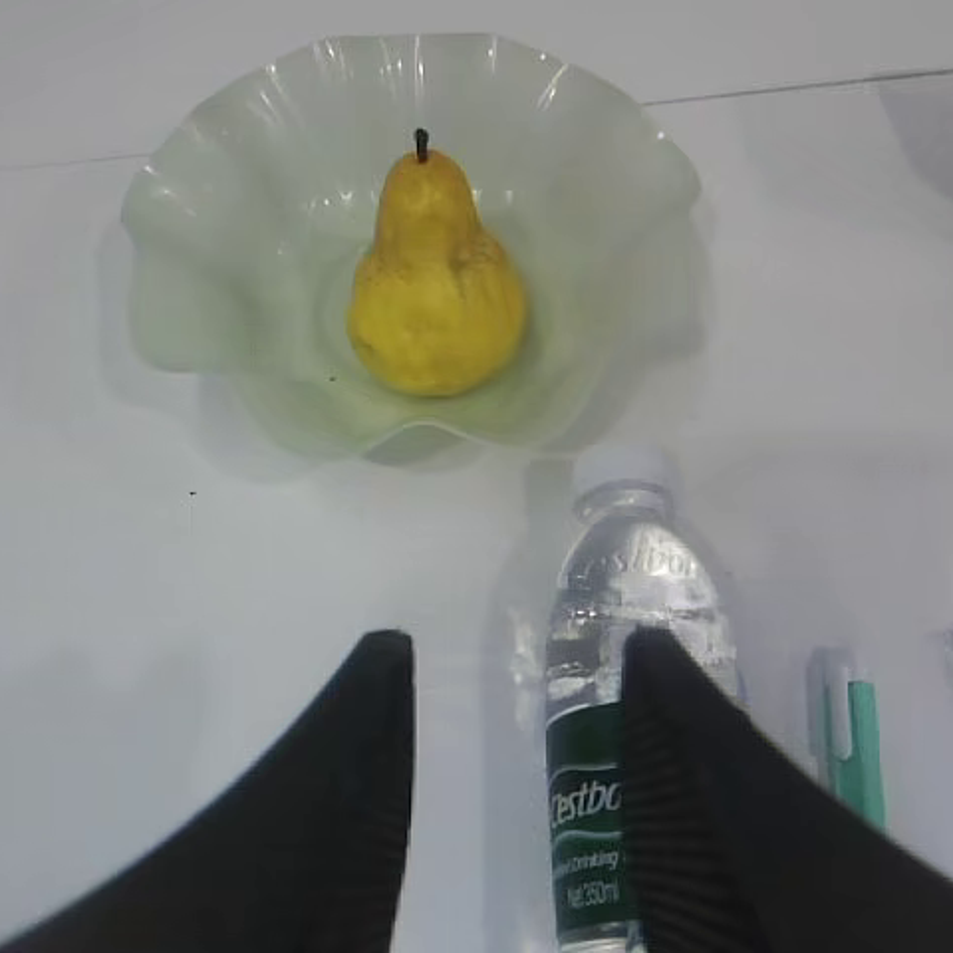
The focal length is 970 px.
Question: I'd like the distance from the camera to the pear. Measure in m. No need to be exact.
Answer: 0.34

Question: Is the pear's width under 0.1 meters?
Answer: Yep

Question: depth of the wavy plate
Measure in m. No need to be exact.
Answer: 0.40

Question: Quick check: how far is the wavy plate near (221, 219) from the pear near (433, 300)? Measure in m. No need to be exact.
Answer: 0.11

